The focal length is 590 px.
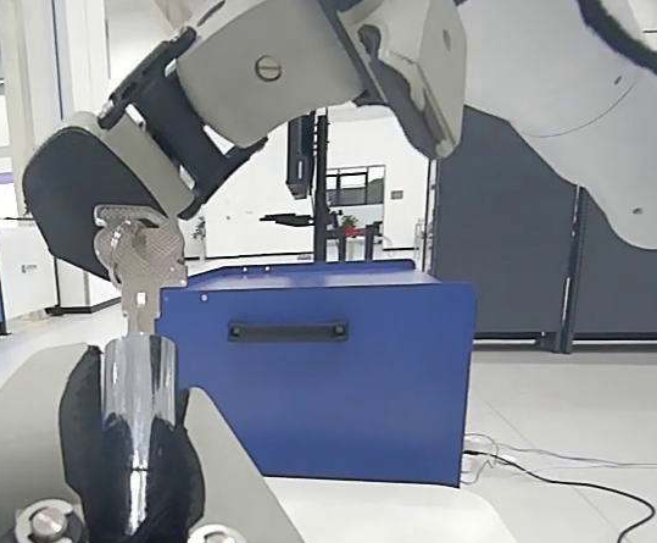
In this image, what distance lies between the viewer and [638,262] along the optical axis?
13.502 feet

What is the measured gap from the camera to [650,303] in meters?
4.143

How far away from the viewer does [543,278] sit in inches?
164.40

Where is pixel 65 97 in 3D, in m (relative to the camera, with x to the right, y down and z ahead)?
(-2.219, -1.562, 5.019)

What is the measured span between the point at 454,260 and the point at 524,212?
0.460 metres

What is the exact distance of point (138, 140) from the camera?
202 millimetres

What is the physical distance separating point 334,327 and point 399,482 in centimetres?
20.5

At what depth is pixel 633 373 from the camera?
369.7 centimetres

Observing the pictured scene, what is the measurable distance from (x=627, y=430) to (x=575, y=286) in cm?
151.2

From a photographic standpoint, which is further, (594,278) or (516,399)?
(594,278)

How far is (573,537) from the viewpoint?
5.881 feet

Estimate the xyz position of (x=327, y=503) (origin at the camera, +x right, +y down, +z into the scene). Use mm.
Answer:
(6, 235, 599)

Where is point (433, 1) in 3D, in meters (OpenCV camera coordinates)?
(0.023, -0.063, 0.166)

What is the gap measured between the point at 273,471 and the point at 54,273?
20.724 feet

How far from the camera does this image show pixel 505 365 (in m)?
3.965

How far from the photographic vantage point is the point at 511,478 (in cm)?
220.3

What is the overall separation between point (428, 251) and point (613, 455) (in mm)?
2024

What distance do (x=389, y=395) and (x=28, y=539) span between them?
662 mm

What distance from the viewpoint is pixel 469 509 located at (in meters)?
0.605
